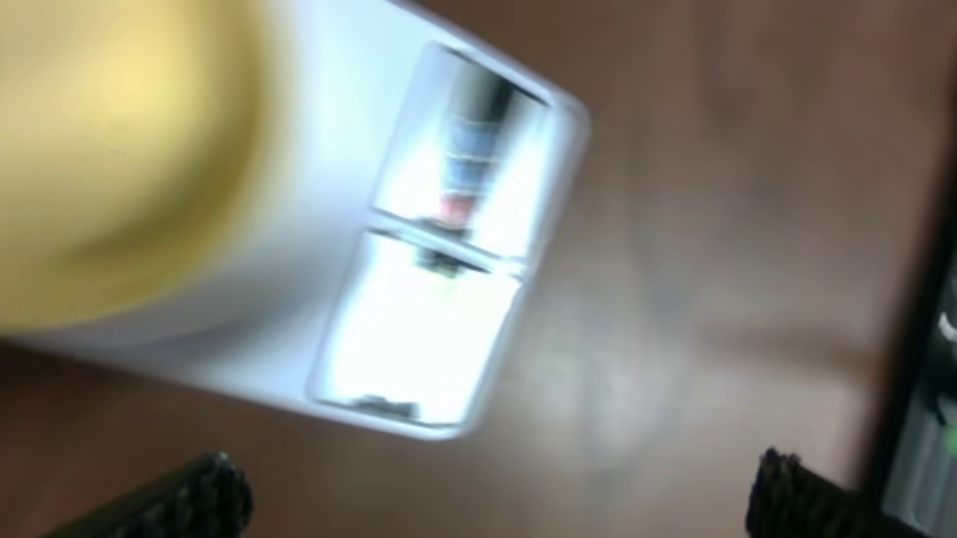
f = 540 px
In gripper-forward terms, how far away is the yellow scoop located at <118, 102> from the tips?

0.091 meters

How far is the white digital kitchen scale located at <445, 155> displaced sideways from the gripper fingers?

0.022 meters to the left

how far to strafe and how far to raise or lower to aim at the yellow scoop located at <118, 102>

0.109 meters to the left / 0.056 meters up

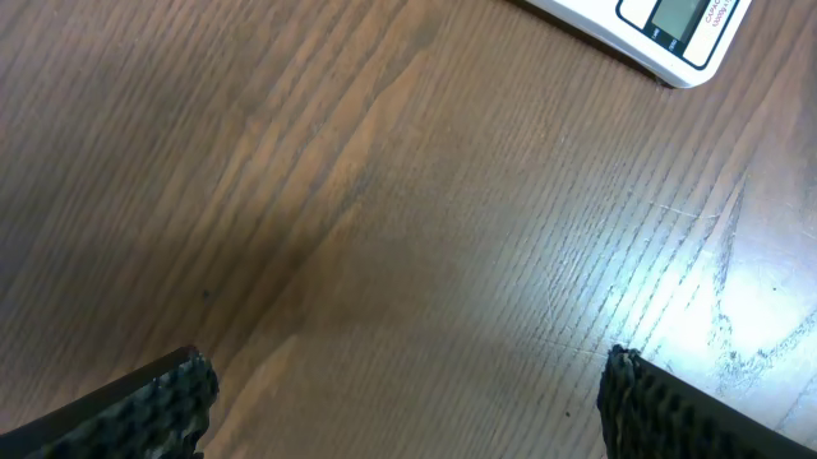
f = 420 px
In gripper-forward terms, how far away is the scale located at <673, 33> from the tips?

0.152 meters

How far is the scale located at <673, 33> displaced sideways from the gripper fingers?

0.129 meters to the right

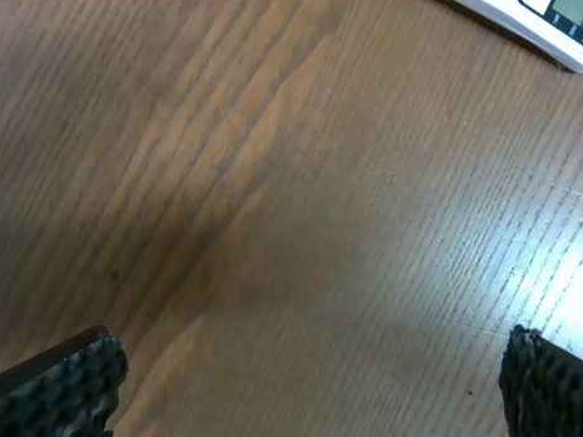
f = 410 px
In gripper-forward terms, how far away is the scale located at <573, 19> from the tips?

0.152 meters

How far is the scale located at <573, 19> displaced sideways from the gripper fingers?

0.129 meters to the right

